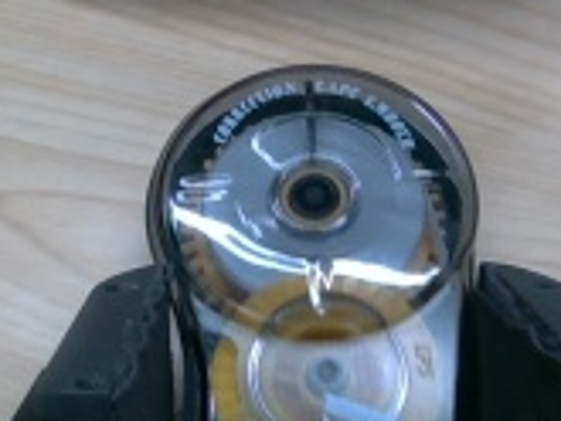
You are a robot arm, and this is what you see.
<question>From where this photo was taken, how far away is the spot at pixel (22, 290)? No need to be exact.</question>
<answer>about 5 inches</answer>
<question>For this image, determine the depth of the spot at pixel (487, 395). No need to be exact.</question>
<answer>about 3 inches</answer>
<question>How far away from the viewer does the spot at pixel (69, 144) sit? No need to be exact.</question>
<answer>about 5 inches</answer>
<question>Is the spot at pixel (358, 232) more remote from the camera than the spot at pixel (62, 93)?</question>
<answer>no</answer>
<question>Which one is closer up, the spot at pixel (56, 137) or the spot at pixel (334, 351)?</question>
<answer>the spot at pixel (334, 351)</answer>
